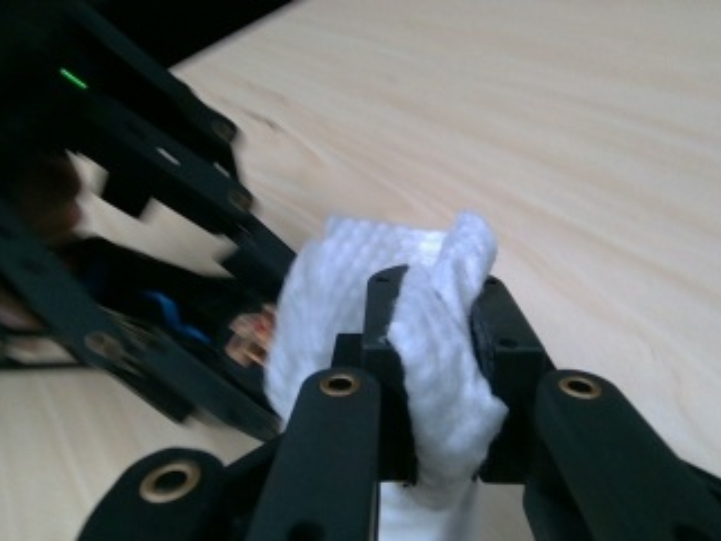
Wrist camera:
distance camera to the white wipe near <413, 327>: 7.8 cm
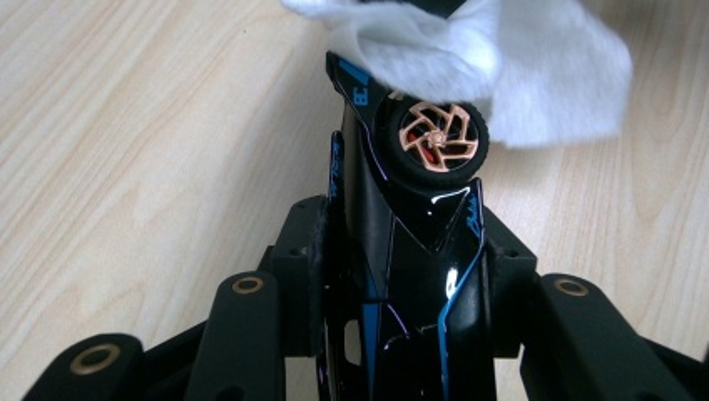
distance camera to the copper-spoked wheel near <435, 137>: 7.5 cm
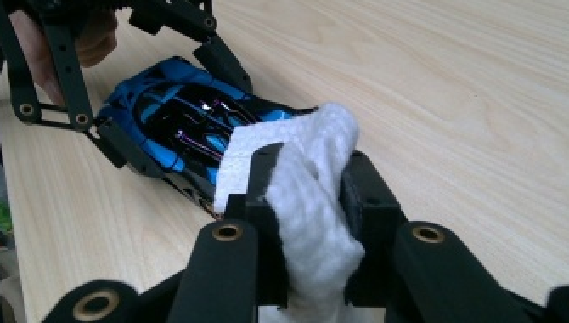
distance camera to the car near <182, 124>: 19.3 cm
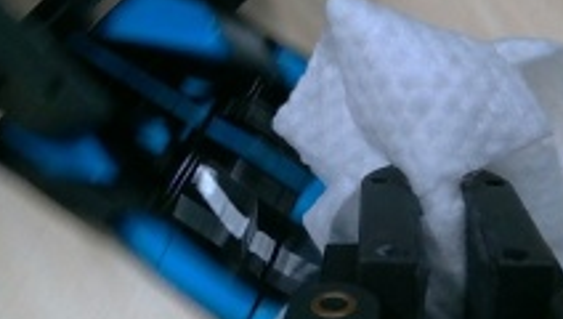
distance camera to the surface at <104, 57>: 14.7 cm
